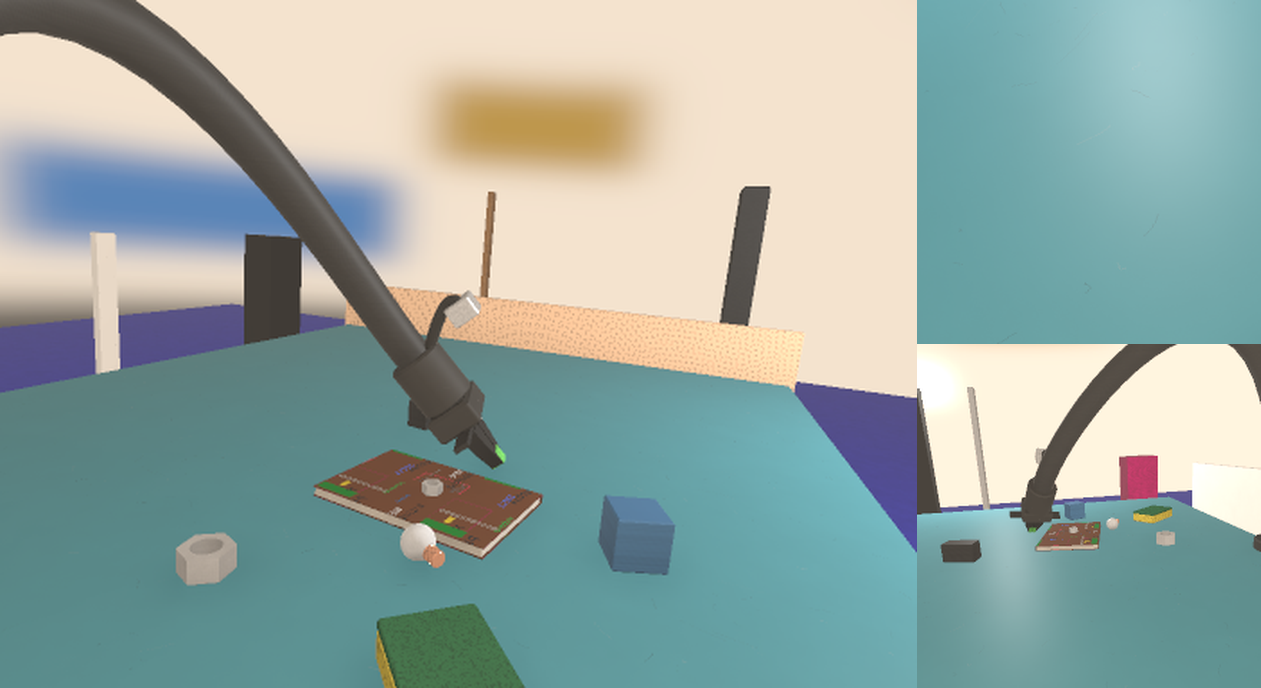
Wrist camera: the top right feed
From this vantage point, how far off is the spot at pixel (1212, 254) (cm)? 22.0
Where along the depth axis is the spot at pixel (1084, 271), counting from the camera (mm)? 226
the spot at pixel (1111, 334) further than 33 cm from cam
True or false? False.
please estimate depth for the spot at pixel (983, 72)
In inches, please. 13.1
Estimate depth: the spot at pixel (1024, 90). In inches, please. 12.4
